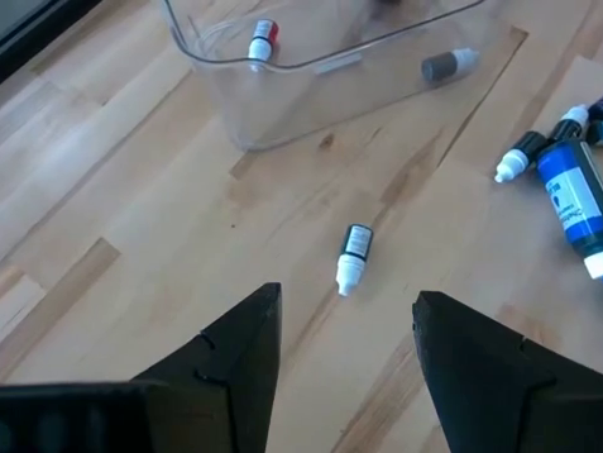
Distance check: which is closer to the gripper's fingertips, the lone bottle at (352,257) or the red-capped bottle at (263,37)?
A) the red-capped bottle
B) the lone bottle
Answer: B
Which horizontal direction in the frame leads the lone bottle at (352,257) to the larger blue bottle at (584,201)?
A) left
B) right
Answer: B
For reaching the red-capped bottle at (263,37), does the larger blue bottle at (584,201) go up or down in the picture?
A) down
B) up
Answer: B
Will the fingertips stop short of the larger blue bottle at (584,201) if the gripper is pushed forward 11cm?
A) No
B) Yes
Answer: B
